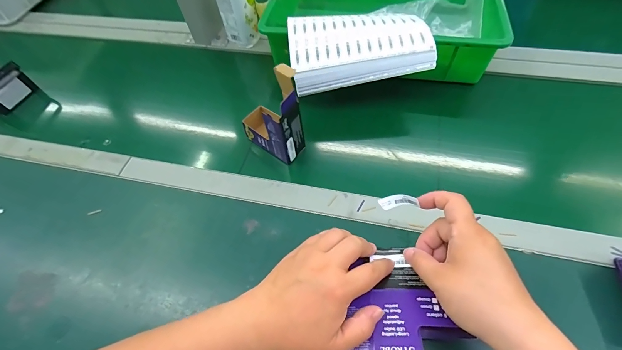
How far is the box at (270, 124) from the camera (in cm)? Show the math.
Opposite edges: (293, 70), (250, 141)
True size ≈ 12.2 cm
Size in pixels = sqrt((293 - 250)^2 + (141 - 70)^2) = 83 px
Focal length ≈ 290 px
Distance from the camera = focal length * true size / size in pixels = 290 * 12.2 / 83 = 42.6 cm
